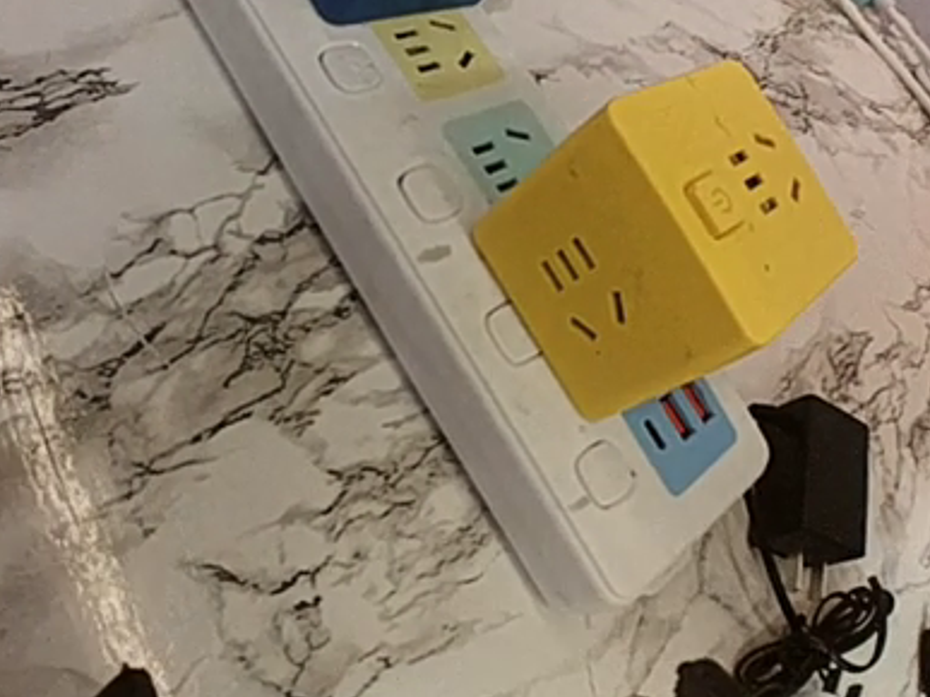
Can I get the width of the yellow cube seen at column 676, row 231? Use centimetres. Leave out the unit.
5.7

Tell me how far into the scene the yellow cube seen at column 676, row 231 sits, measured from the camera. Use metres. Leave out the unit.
0.154

